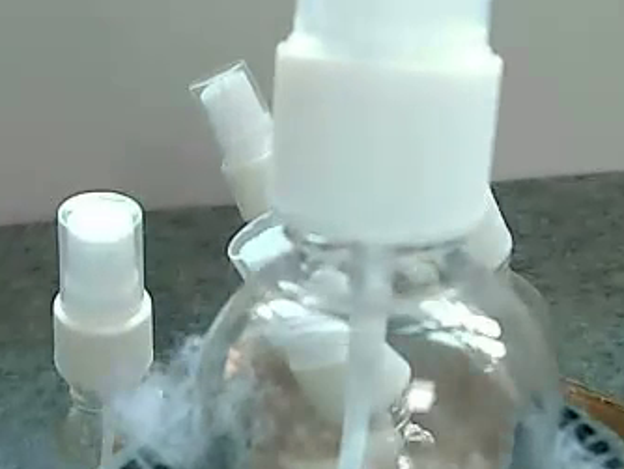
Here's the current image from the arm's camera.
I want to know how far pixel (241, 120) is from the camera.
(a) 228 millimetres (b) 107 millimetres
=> a
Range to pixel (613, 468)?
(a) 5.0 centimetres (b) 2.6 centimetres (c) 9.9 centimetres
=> c
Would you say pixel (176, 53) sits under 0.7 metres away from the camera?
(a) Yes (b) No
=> a
